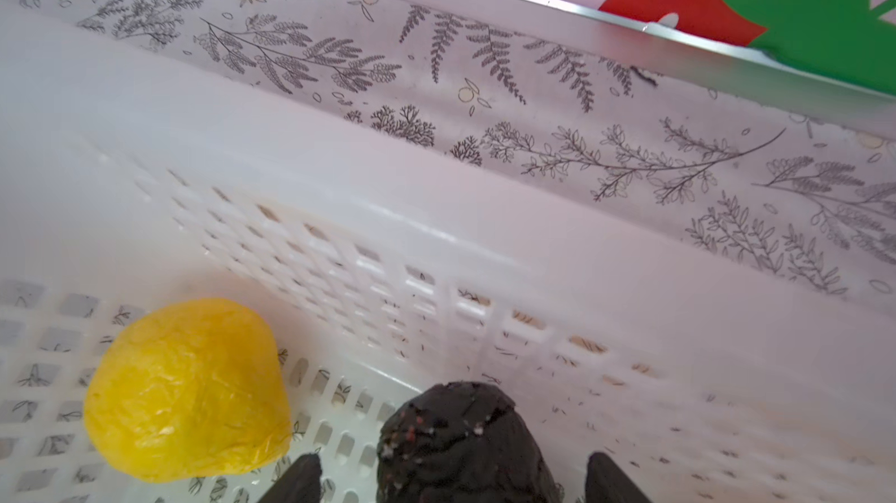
Does the gripper lie to the left of the yellow lemon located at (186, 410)? (Y/N)
=> N
which way sideways does the white basket located at (122, 184) need to go in the picture to line up with the gripper?
=> right
Up or down: where is the yellow lemon in the image relative to the white basket located at (122, 184)?
=> down
